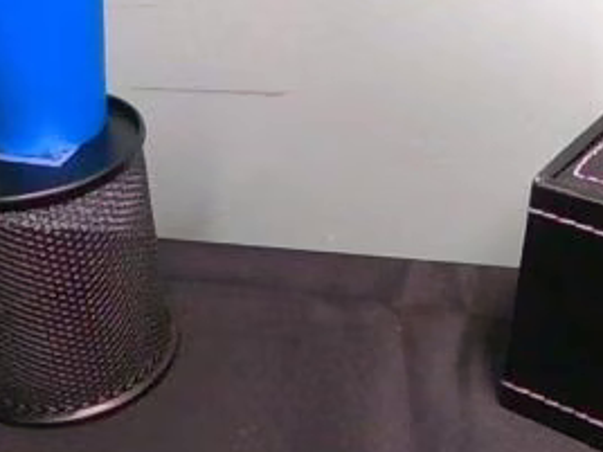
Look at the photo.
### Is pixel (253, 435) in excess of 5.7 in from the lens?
Yes

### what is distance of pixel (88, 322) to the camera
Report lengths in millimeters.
299 mm

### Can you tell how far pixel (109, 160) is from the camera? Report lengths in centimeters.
28.6 cm

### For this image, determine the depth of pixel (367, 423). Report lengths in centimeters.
31.8 cm

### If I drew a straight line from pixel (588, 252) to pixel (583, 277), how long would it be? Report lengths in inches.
0.4 in

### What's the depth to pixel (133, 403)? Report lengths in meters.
0.327 m

